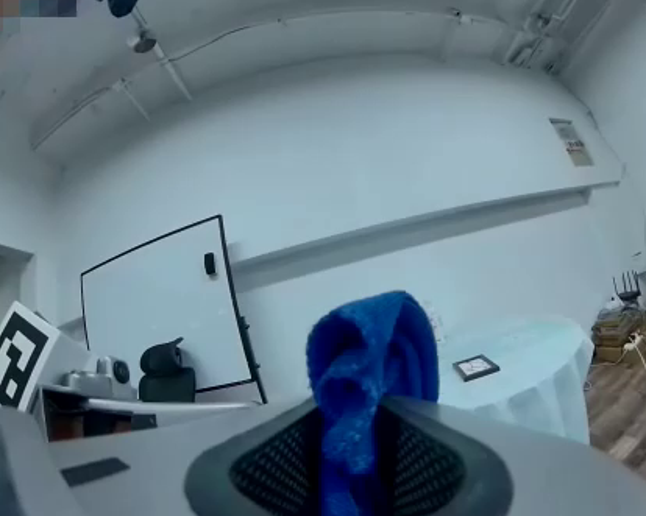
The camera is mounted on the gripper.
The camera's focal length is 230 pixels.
Operator: Could you check if the spot at (170,359) is closer to the camera than 2 meters? Reply YES or NO.
Robot: YES.
Operator: Ranking the cloth located at (365,390) and the spot at (286,92) by distance from the camera, which comes out farther?
Robot: The spot at (286,92).
Operator: What's the camera depth reading for the spot at (535,220)? Use meters.
Robot: 1.42 meters.
Operator: distance the spot at (440,141) and the cloth located at (365,390)
Use meters.
Robot: 1.82 meters.
Operator: What's the depth of the spot at (369,264) in this frame? Use meters.
Robot: 1.43 meters.
